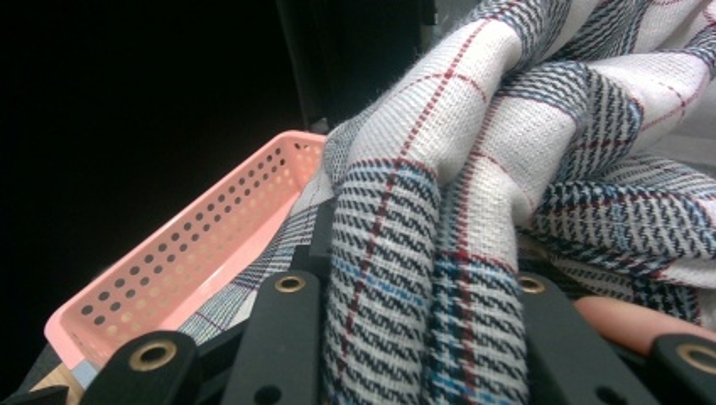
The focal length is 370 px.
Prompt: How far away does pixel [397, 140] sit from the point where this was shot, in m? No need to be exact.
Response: 0.07m

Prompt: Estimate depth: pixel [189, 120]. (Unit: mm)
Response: 993mm

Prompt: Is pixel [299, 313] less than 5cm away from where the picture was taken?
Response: No

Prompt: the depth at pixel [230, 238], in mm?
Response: 403mm

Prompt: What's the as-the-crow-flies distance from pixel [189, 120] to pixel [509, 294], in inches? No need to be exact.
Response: 42in

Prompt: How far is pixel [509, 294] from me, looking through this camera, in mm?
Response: 62mm

